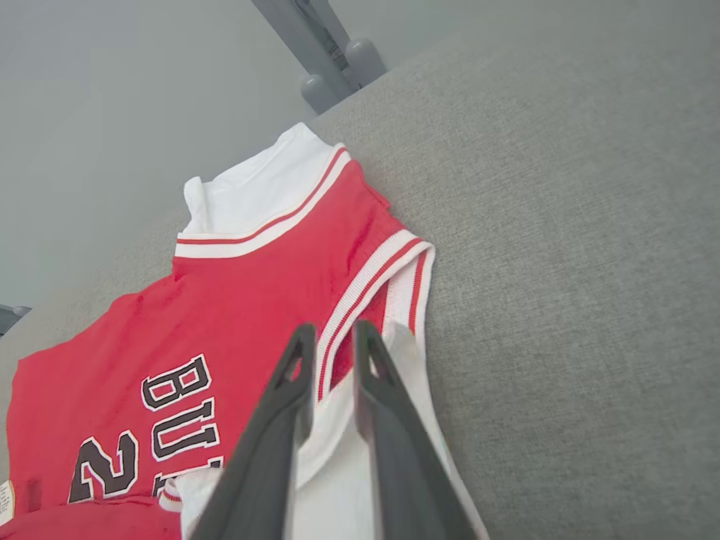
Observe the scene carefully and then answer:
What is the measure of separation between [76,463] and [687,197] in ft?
1.265

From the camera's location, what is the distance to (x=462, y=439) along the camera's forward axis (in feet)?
0.475

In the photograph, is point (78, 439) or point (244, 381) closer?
point (244, 381)

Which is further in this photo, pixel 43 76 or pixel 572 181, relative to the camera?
pixel 43 76

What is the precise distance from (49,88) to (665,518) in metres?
0.657

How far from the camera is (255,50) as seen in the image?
1.470 feet

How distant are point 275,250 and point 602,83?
0.626ft

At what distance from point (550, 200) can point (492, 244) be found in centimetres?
3.1

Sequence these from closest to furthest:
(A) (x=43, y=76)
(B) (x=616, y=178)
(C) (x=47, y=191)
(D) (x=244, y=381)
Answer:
(B) (x=616, y=178) < (D) (x=244, y=381) < (A) (x=43, y=76) < (C) (x=47, y=191)

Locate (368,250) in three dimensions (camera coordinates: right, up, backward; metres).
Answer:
(0.004, 0.010, -0.194)

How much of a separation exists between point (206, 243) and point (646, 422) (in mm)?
249

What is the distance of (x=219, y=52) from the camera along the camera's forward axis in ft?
1.438

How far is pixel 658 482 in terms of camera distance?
0.388ft

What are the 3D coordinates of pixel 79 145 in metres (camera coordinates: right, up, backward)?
(-0.415, 0.185, -0.505)

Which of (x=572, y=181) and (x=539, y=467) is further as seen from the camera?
(x=572, y=181)

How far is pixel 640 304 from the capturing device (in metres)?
0.139

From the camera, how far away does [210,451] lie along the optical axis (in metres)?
0.193

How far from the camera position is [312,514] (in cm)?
14.1

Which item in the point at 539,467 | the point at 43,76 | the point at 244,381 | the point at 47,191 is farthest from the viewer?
the point at 47,191

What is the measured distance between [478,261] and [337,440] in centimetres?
9.9

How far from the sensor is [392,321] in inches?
6.70

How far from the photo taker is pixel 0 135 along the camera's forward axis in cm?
46.2

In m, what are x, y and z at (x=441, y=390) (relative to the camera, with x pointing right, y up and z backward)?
(0.033, -0.050, -0.156)
